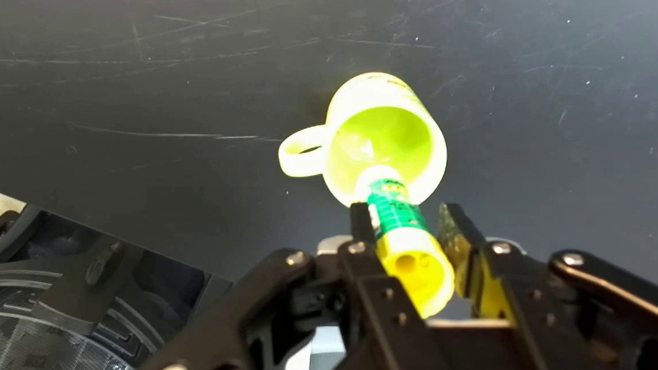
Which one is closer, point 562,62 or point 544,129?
point 562,62

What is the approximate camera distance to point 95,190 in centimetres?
41.6

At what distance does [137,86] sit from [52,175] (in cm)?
13.3

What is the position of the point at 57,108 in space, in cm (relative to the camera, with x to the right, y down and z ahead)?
(-24.6, -6.9, 38.1)

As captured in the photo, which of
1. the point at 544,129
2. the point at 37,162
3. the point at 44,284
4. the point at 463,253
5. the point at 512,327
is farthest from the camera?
the point at 44,284

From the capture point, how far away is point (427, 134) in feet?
1.046

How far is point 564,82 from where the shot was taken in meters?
0.356

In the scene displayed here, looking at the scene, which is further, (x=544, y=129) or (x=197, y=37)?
(x=544, y=129)

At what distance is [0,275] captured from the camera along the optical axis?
59.2cm

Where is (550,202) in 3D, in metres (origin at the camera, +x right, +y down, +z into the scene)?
(0.216, 0.017, 0.406)

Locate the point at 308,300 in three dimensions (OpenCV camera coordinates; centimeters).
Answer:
(-0.6, 3.2, 11.7)

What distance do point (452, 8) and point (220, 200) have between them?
27.2 cm

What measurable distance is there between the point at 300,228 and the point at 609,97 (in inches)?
11.98

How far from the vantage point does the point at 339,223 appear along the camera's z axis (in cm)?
42.3

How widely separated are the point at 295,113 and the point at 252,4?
0.095 metres

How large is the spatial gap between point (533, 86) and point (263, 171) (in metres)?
0.253

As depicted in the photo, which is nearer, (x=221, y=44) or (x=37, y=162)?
(x=221, y=44)

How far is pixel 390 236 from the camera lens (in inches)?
6.06

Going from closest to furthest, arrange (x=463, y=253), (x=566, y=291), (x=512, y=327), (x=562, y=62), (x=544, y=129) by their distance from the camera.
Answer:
(x=512, y=327) < (x=566, y=291) < (x=463, y=253) < (x=562, y=62) < (x=544, y=129)

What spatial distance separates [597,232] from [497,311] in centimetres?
38.4

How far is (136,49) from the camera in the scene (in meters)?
0.356

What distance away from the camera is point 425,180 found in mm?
301

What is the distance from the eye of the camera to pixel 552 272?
121 mm
